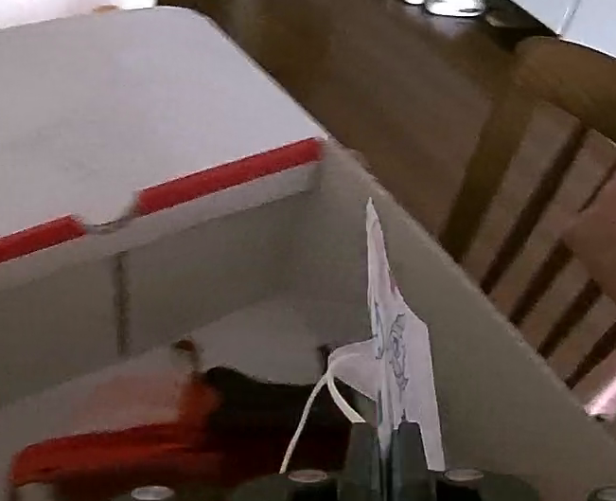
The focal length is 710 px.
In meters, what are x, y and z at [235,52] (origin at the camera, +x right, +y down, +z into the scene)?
(-0.060, -0.158, 0.554)

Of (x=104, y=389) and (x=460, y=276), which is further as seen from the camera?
(x=104, y=389)

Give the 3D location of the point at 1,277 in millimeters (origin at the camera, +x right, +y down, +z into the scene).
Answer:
(-119, 10, 256)

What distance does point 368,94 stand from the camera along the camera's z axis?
1916 millimetres

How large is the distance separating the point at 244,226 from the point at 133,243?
5.9cm

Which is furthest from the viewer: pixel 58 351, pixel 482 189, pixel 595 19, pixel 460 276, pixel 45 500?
pixel 595 19

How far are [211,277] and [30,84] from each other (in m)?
0.252

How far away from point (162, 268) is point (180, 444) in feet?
0.281

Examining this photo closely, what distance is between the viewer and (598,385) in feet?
2.022

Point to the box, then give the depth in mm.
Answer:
[11, 295], 265 mm

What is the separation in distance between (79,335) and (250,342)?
9.3 cm

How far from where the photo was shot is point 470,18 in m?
2.276

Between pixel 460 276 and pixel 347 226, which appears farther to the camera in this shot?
pixel 347 226

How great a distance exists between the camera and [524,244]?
783mm

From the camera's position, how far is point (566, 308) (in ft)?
2.489

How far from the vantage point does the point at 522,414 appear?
0.267m

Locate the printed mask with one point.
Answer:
(401, 347)

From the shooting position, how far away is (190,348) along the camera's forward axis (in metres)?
0.353

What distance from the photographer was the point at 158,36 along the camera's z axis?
55.0 cm
